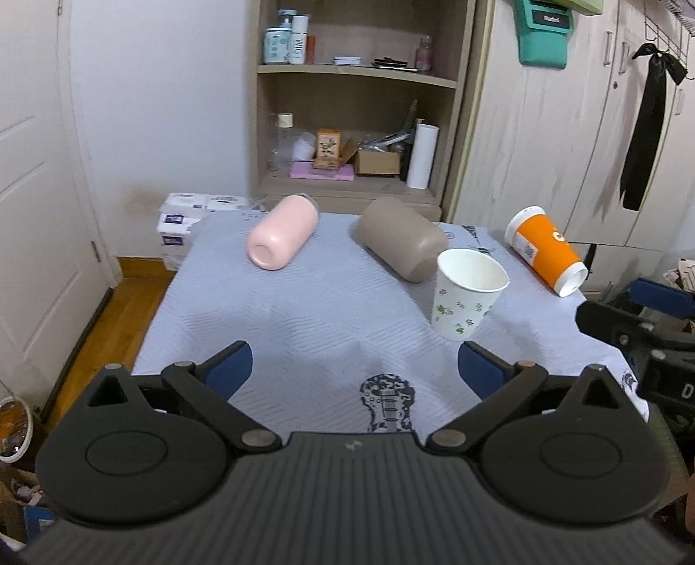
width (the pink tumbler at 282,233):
2.4 inches.
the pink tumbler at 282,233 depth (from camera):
14.8 inches.
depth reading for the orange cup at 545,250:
16.4 inches.
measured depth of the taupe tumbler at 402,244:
14.9 inches.
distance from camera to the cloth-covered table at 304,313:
13.5 inches.
